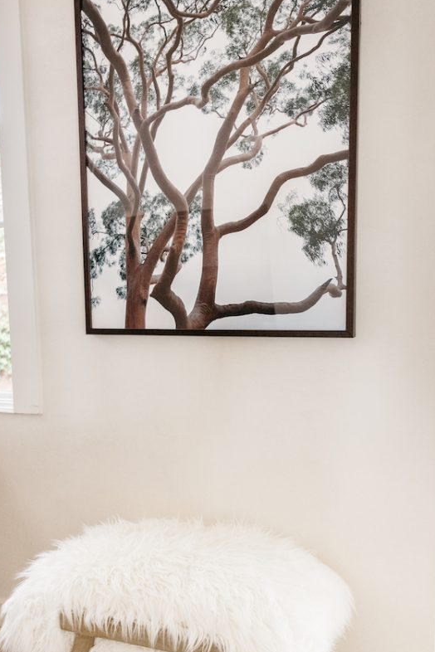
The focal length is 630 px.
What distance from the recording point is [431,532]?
1.59 metres

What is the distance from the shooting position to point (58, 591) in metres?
1.41

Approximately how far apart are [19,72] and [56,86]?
139 mm

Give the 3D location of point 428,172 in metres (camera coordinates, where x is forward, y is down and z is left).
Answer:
(1.54, -0.37, -0.51)

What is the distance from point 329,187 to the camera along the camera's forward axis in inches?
63.4

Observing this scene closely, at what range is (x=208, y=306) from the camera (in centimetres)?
176

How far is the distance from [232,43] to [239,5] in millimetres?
95

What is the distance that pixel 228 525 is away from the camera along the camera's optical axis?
67.9 inches

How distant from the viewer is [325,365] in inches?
65.7

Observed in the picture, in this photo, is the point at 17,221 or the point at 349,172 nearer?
the point at 349,172

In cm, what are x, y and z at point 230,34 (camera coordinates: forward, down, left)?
(168, -77, -3)

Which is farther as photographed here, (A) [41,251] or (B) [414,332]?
(A) [41,251]

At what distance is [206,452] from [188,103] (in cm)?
98

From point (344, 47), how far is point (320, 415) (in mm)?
929

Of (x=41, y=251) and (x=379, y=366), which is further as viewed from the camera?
(x=41, y=251)

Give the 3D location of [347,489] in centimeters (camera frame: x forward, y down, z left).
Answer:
(168, 44, -34)

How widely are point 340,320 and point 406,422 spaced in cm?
31

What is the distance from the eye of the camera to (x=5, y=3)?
1.96m

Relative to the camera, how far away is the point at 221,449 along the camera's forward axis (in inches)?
71.0

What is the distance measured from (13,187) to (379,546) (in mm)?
1512

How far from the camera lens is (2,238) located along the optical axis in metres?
2.11
